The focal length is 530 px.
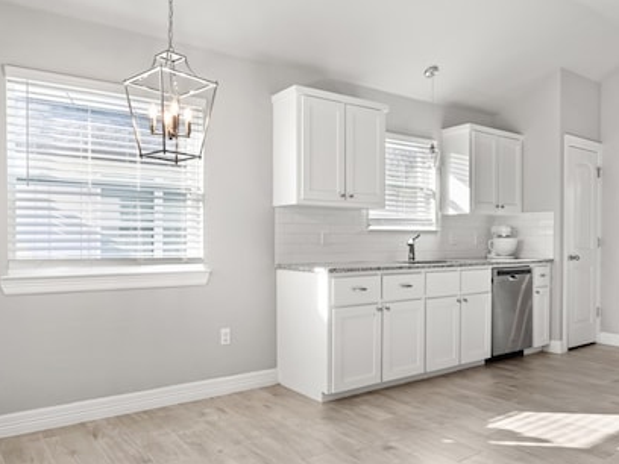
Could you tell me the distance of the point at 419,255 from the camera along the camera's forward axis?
206 inches

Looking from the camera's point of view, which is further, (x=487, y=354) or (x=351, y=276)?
(x=487, y=354)

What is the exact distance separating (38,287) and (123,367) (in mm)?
764

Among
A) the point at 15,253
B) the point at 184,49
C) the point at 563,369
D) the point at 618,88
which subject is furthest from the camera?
the point at 618,88

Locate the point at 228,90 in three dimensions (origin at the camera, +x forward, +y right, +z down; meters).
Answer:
(3.96, -0.61, -1.05)

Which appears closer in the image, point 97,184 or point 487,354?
point 97,184

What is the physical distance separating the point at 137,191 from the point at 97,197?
0.89 ft

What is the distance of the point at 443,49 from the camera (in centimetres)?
465

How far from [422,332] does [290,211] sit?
1430 millimetres

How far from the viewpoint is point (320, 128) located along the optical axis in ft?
13.4

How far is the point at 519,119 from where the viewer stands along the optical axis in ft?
19.2

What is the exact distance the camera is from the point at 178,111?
216 cm

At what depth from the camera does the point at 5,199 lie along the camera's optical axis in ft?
9.99

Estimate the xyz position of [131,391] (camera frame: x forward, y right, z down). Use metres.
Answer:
(3.48, -1.19, 1.07)

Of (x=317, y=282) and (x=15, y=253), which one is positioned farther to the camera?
(x=317, y=282)

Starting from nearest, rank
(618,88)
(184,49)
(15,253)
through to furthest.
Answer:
(15,253) → (184,49) → (618,88)

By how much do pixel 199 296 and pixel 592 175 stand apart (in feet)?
14.7

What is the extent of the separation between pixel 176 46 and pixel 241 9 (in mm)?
525

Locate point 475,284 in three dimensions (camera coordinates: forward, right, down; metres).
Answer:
(4.70, 1.45, 0.46)

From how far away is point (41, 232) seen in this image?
3.21 metres

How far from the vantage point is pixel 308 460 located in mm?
2739

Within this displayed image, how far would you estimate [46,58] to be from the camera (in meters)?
3.21

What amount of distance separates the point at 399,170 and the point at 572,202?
1.93 metres
